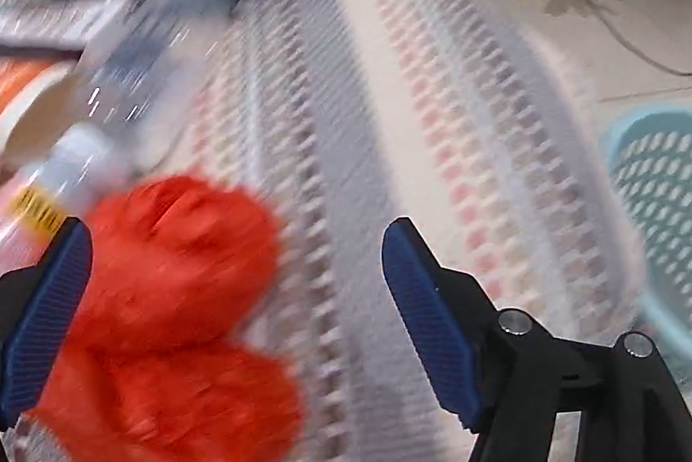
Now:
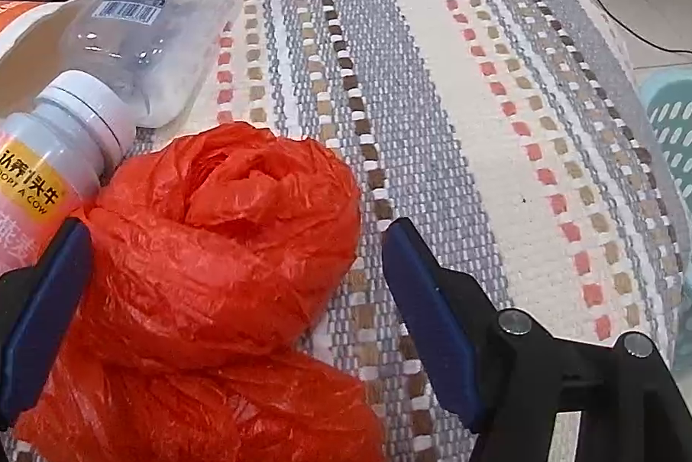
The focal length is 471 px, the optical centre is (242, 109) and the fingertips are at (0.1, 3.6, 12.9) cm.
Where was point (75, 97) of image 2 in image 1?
[80, 145]
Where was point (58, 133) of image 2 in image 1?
[67, 175]
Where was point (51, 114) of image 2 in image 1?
[62, 159]
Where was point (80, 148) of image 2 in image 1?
[84, 186]
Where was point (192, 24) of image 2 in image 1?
[176, 84]
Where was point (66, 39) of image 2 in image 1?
[73, 98]
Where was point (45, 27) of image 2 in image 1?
[55, 88]
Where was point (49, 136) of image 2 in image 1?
[60, 177]
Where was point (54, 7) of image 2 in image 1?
[63, 70]
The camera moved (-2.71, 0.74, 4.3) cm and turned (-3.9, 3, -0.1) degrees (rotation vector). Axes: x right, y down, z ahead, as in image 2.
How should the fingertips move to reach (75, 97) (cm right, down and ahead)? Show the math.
Same point in image 1: (80, 145)
Lens distortion: too large to triangulate
Estimated depth ~ 15.2 cm
Right of the camera ~ -5.7 cm
Down from the camera ~ -0.4 cm
Offset = (right, down, depth) - fingertips = (-5.7, -0.4, 15.2) - (0.1, 3.6, 12.9) = (-5.8, -4.0, 2.3) cm
Would closing now pinch that exact spot? no
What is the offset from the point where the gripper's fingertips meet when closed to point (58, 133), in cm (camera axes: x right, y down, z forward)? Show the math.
Same point in image 1: (67, 175)
Lens distortion: too large to triangulate
Estimated depth ~ 14.2 cm
Right of the camera ~ -5.9 cm
Down from the camera ~ 0.8 cm
Offset = (right, down, depth) - fingertips = (-5.9, 0.8, 14.2) - (0.1, 3.6, 12.9) = (-6.0, -2.8, 1.3) cm
Would closing now pinch that exact spot? no
